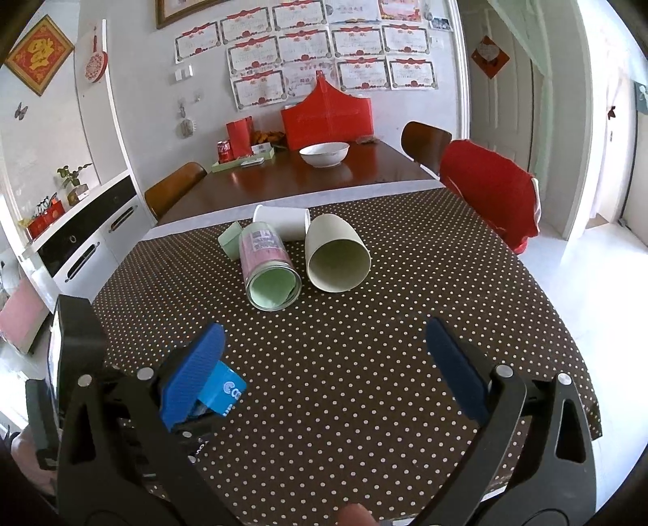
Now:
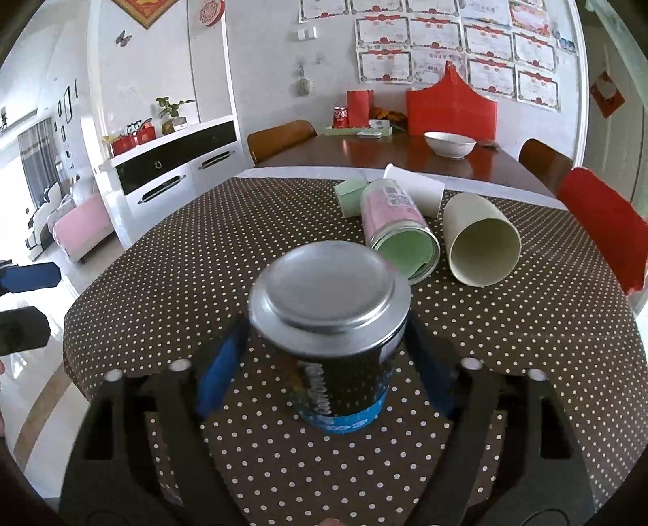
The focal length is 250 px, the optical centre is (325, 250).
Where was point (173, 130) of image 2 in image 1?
[78, 200]
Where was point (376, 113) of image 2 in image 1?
[256, 138]
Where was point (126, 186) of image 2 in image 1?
[49, 266]
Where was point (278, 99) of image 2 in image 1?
[166, 144]
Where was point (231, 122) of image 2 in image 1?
[128, 177]
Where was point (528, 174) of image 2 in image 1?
[406, 161]
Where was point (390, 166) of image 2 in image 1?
[259, 207]
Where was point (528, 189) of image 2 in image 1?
[400, 179]
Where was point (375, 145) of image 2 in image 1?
[260, 171]
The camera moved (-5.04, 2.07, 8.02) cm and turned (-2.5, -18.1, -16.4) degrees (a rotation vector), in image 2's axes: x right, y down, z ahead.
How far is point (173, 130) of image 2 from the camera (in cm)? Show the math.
In image 1: (78, 200)
Lens distortion: too large to triangulate
Depth ≈ 104.3 cm
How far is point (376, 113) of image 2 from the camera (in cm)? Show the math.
In image 1: (256, 138)
Lens distortion: too large to triangulate
Depth ≈ 106.8 cm
